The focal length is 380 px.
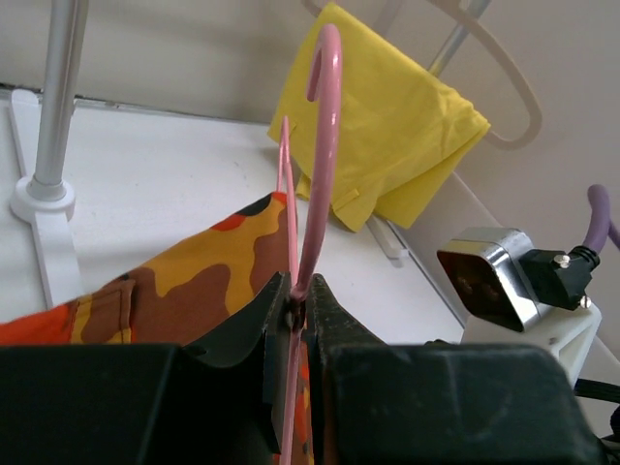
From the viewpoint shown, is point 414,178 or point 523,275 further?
point 414,178

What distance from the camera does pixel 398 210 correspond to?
0.677 meters

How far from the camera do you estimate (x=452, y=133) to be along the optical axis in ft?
1.840

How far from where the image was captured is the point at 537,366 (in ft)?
0.111

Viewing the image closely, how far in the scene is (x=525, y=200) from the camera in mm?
612

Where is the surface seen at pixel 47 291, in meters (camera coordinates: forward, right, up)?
(0.360, -0.254, -0.051)

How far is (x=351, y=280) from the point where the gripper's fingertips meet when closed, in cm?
45.3

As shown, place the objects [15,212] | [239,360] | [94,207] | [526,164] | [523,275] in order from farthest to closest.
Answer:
[526,164] > [94,207] > [15,212] > [523,275] > [239,360]

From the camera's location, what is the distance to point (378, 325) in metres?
0.559

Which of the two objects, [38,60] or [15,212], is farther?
[38,60]

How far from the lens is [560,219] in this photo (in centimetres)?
57.8

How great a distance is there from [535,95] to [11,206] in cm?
72.0

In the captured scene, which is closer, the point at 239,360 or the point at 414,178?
the point at 239,360

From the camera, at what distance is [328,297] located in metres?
0.113

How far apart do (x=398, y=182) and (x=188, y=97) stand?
41.0 cm

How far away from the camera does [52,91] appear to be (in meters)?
0.330

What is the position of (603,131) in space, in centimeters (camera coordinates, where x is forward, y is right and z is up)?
(52.6, 40.7, 15.0)

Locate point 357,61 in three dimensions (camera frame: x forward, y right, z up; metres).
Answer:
(0.564, 0.068, 0.264)

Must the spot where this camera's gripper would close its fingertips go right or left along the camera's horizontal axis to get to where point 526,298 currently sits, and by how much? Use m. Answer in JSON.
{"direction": "right", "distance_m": 0.095}

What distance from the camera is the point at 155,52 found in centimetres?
59.8

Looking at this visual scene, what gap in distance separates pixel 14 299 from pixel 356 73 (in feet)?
1.677

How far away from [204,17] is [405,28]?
1.228 ft

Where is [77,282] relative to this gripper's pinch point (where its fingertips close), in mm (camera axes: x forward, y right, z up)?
(222, -226, -28)

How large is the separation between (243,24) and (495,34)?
41.7 cm

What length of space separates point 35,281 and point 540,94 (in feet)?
2.338

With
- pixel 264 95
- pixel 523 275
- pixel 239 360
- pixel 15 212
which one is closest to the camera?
pixel 239 360

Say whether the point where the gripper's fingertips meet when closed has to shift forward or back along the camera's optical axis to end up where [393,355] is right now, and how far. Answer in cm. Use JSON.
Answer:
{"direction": "back", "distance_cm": 11.6}
